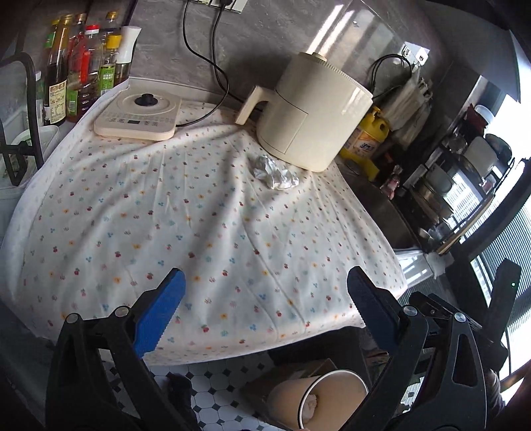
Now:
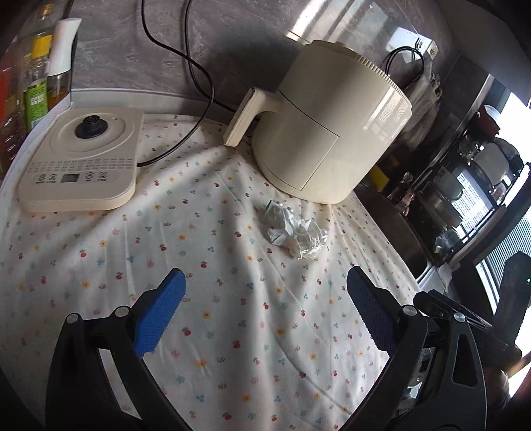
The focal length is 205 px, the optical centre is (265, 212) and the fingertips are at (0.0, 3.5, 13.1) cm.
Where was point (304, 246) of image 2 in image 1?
[277, 180]
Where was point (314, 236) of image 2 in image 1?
[287, 177]
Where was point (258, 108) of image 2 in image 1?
[257, 98]
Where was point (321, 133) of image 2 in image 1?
[296, 113]
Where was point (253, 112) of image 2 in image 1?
[254, 101]
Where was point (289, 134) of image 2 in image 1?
[277, 115]
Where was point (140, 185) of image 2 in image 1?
[176, 134]
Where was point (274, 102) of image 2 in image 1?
[269, 95]
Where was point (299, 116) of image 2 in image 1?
[282, 103]
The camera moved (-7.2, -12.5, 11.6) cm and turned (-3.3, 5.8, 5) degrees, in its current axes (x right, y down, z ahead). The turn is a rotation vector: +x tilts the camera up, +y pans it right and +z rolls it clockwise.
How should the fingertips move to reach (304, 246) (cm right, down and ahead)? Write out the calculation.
Match in image 1: (277, 180)
Lens distortion: small
Corrected for the turn = (277, 180) rotated by (3.3, -5.8, -5) degrees = (253, 168)
Shift in y = 168 - 246 = -78 px
Pixels from centre = 168 - 212 = -44 px
Depth = (focal length · move down - pixels from centre · move ahead) / shift = (205 · (-12.5) - (-44) · 11.6) / (-78) = (-2562.5 - (-510.4)) / (-78) = -2052.1 / (-78) = 26.3 cm
Right of the camera ≈ 5.2 cm
Down from the camera ≈ 4.5 cm
From the fingertips = (right, down, depth) - fingertips = (5.2, 4.5, 26.3) - (0.0, 3.5, 13.1) = (5.2, 1.0, 13.2) cm
Would closing now pinch that exact spot? no
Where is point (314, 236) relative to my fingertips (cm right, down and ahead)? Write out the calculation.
Match in image 1: (287, 177)
Lens distortion: small
Corrected for the turn = (287, 177) rotated by (3.3, -5.8, -5) degrees = (263, 164)
Shift in y = 164 - 236 = -72 px
Pixels from centre = 164 - 212 = -48 px
Depth = (focal length · move down - pixels from centre · move ahead) / shift = (205 · (-12.5) - (-48) · 11.6) / (-72) = (-2562.5 - (-556.8)) / (-72) = -2005.7 / (-72) = 27.9 cm
Right of the camera ≈ 6.9 cm
Down from the camera ≈ 3.3 cm
From the fingertips = (right, down, depth) - fingertips = (6.9, 3.3, 27.9) - (0.0, 3.5, 13.1) = (6.9, -0.2, 14.8) cm
Would closing now pinch that exact spot? no
